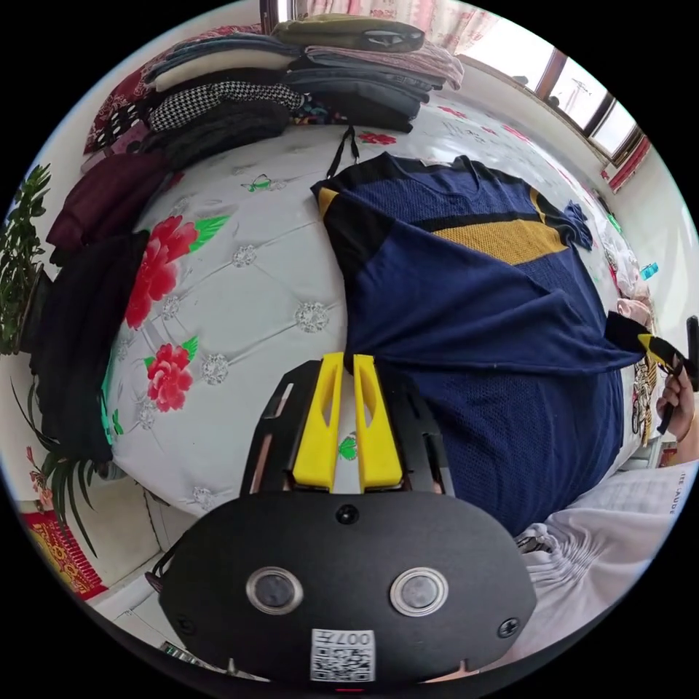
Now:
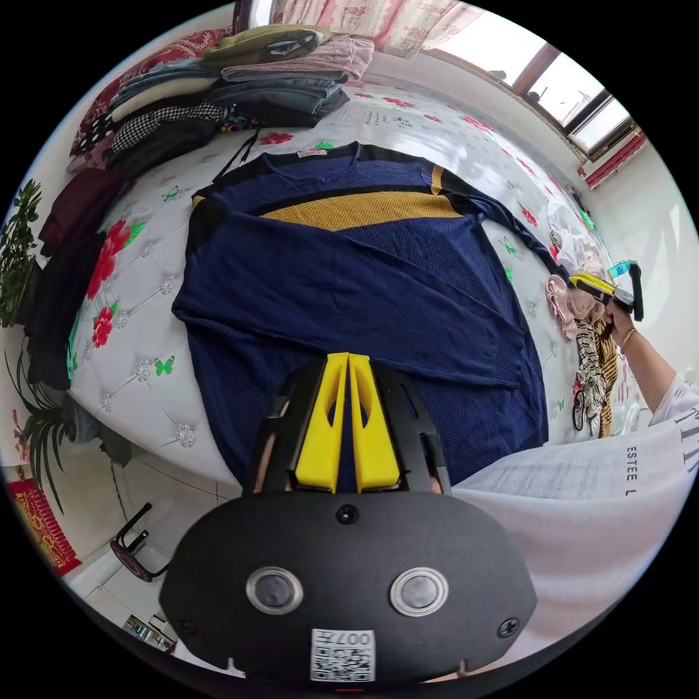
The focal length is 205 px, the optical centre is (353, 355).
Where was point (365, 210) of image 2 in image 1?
[518, 242]
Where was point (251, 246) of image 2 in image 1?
[443, 274]
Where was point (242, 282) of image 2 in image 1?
[451, 322]
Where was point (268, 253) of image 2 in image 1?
[466, 286]
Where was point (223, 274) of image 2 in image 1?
[421, 310]
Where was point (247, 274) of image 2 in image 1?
[454, 313]
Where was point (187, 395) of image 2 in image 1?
hidden
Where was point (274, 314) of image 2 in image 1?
[494, 364]
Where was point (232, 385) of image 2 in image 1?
[459, 454]
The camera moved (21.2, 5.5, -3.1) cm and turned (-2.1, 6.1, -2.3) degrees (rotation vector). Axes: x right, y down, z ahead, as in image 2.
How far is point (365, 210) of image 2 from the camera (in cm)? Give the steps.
Same point in image 1: (518, 242)
Lens distortion: too large to triangulate
Estimated depth ≈ 26.8 cm
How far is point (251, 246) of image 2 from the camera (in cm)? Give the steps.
Same point in image 1: (443, 274)
Lens distortion: too large to triangulate
Estimated depth ≈ 23.0 cm
